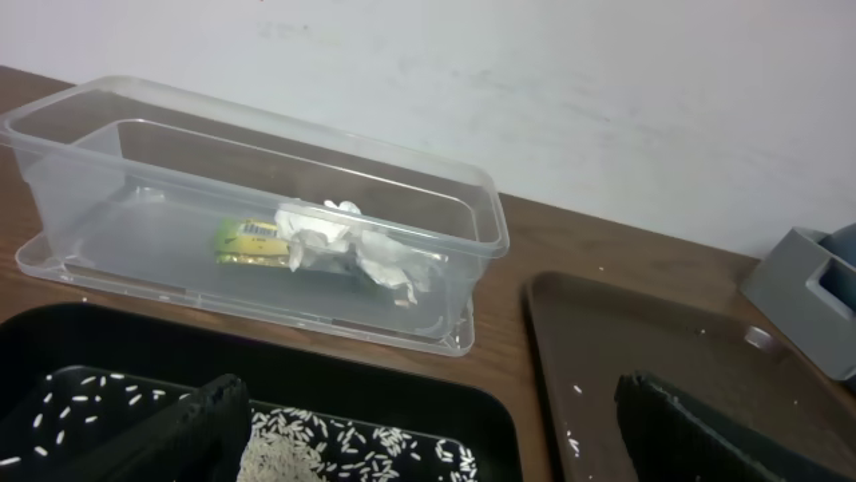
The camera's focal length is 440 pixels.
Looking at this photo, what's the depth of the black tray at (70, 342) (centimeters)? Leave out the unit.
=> 24.0
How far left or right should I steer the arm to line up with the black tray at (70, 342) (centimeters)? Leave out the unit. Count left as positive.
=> 20.1
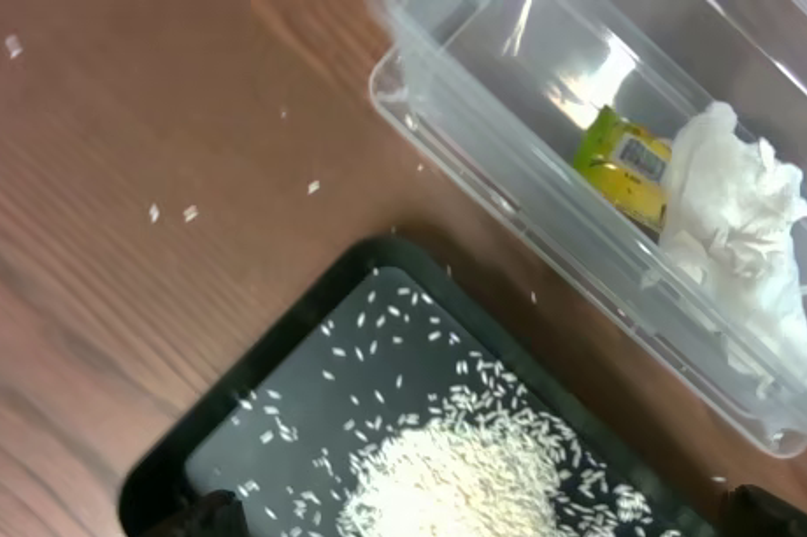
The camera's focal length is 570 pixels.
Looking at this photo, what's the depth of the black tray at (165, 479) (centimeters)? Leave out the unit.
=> 28.4
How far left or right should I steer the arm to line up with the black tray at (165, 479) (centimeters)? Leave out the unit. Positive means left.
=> 15.7
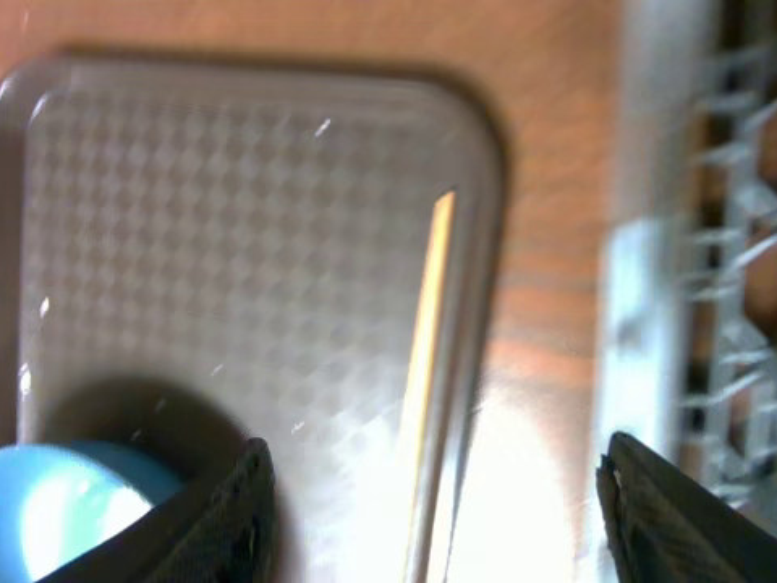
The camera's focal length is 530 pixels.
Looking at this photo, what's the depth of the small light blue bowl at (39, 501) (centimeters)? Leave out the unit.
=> 31.8
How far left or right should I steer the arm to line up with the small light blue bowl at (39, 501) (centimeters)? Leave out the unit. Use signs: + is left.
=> 24.0
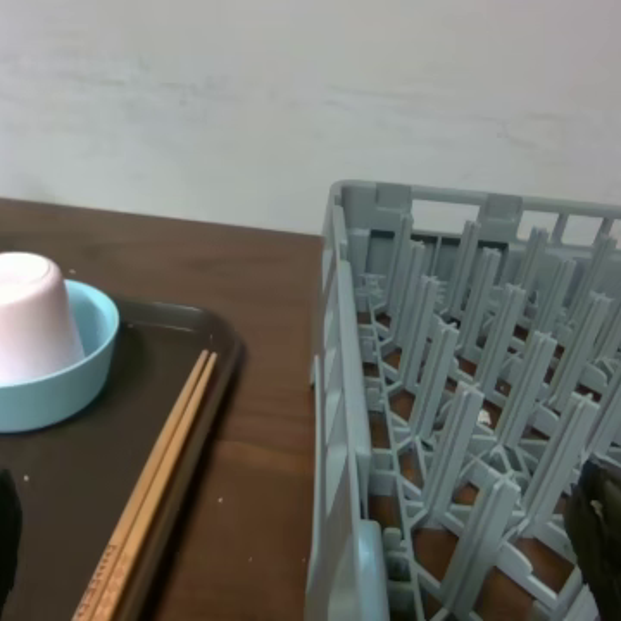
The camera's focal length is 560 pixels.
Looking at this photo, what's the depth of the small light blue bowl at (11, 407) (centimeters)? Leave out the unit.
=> 30.8
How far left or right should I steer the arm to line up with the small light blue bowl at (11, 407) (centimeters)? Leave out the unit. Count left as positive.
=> 15.2
